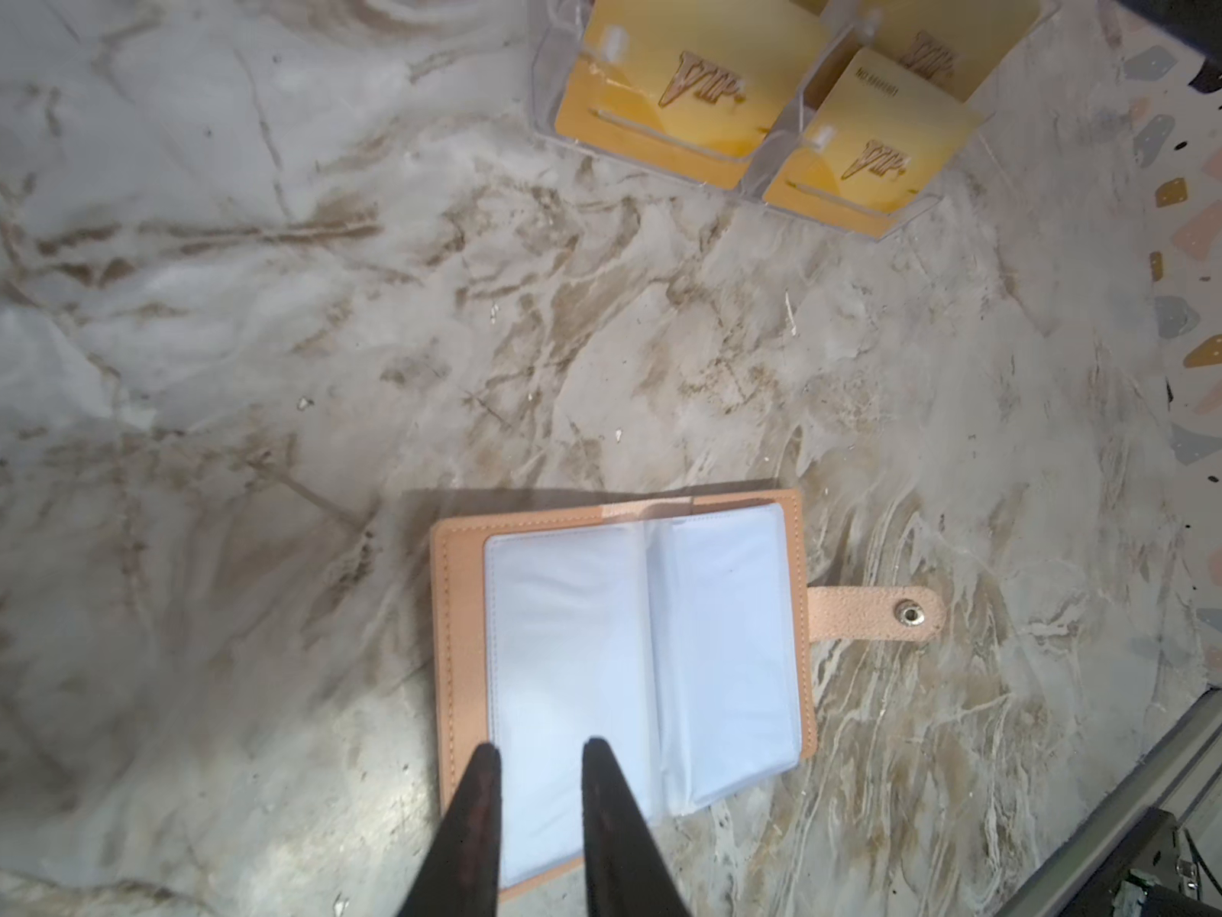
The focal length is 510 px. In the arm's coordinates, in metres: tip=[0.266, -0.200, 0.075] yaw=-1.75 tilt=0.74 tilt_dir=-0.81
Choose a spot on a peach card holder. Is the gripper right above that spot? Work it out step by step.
Peach card holder: pixel (629, 622)
Going straight down, the gripper lands at: (446, 687)
Offset right in the image ~ 0.064 m
Offset up in the image ~ 0.013 m
Image right, in the arm's axes = (cos(yaw), sin(yaw)) = (cos(-1.75), sin(-1.75)) = (-0.178, -0.984)
Image up, in the arm's axes = (-sin(yaw), cos(yaw)) = (0.984, -0.178)
Move = offset right * image right + offset up * image up = 0.064 * (-0.178, -0.984) + 0.013 * (0.984, -0.178) = (0.001, -0.065) m
New position = tip + move = (0.266, -0.200) + (0.001, -0.065) = (0.267, -0.265) m
Distance to move = sqrt(0.001**2 + (-0.065)**2) = 0.065 m
Lined up (within 0.02 m)? 0.065 >= 0.02, so no
